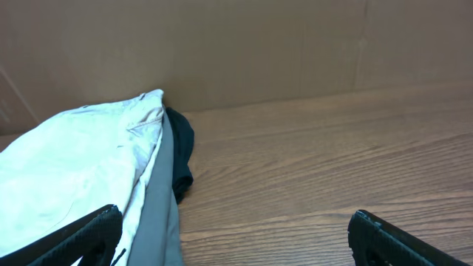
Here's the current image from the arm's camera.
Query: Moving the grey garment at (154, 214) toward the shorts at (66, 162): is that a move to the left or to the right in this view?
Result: left
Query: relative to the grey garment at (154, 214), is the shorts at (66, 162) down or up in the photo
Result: up
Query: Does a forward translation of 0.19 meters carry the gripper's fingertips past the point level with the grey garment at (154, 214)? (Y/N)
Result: Y.
